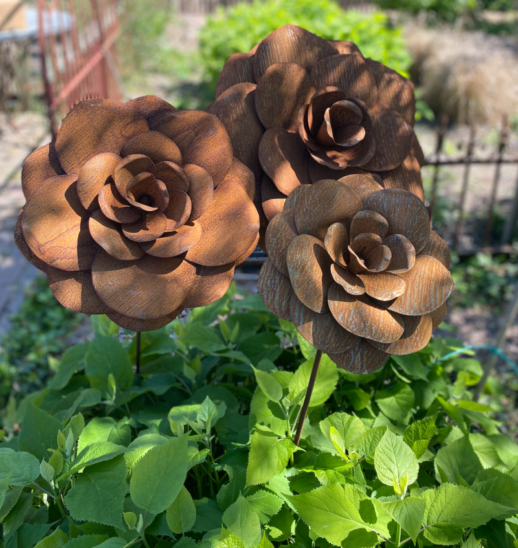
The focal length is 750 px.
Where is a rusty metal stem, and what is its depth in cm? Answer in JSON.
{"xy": [307, 396], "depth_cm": 88.4}
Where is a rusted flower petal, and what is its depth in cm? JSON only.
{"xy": [226, 225], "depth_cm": 82.0}
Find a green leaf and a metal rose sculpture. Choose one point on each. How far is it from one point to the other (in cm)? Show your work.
Green leaf: pixel (455, 512), depth: about 87.8 cm
Metal rose sculpture: pixel (137, 210), depth: about 80.7 cm
Offset in the image plane: about 49.8 cm
Depth offset = 87.8 - 80.7 = 7.1 cm
Total distance = sqrt(offset in the image plane^2 + depth offset^2) = sqrt(49.8^2 + 7.1^2) = 50.3 cm
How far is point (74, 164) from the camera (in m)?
0.832
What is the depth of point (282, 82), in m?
0.875
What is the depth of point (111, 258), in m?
0.809
